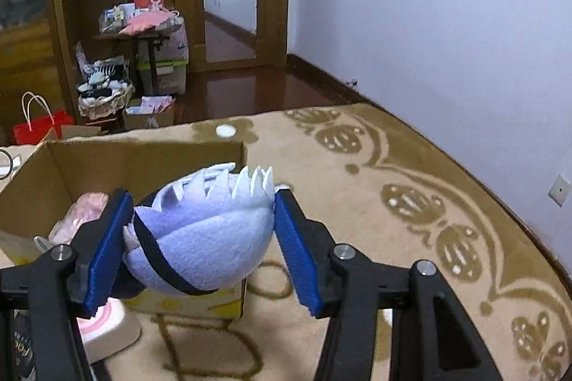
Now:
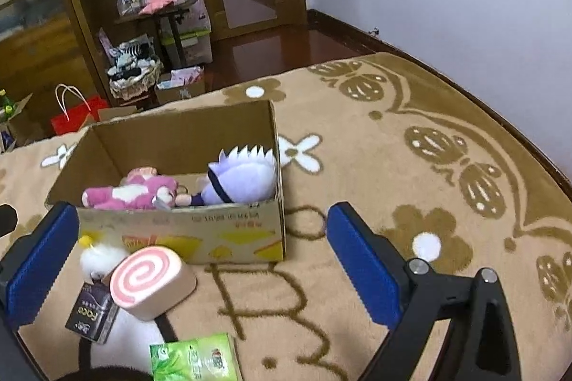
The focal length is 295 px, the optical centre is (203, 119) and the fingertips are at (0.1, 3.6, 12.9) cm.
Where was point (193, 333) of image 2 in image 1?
out of view
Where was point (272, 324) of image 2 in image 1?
out of view
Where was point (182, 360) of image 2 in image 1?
out of view
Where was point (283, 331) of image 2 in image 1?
out of view
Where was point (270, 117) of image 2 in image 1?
[242, 159]
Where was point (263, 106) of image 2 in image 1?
[234, 147]
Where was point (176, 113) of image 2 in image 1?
[139, 143]
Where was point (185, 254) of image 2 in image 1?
[130, 300]
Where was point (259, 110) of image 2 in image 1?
[230, 151]
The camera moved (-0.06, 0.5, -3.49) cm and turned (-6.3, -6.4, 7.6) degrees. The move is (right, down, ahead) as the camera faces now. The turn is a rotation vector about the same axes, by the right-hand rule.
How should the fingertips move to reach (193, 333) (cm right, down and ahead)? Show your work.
Match in image 1: out of view, so can't triangulate
Depth: about 23.8 cm
Right of the camera: about -1.0 cm
Down from the camera: about 21.4 cm
Offset = (right, down, depth) - fingertips = (-1.0, 21.4, 23.8) - (0.1, 3.6, 12.9) = (-1.1, 17.8, 10.9) cm
Would closing now pinch that exact spot? no
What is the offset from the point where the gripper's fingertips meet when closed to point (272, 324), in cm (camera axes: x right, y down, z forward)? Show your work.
Match in image 1: out of view, so can't triangulate
Depth: about 22.8 cm
Right of the camera: about 6.6 cm
Down from the camera: about 19.8 cm
Offset = (right, down, depth) - fingertips = (6.6, 19.8, 22.8) - (0.1, 3.6, 12.9) = (6.5, 16.2, 9.9) cm
Would closing now pinch that exact spot? no
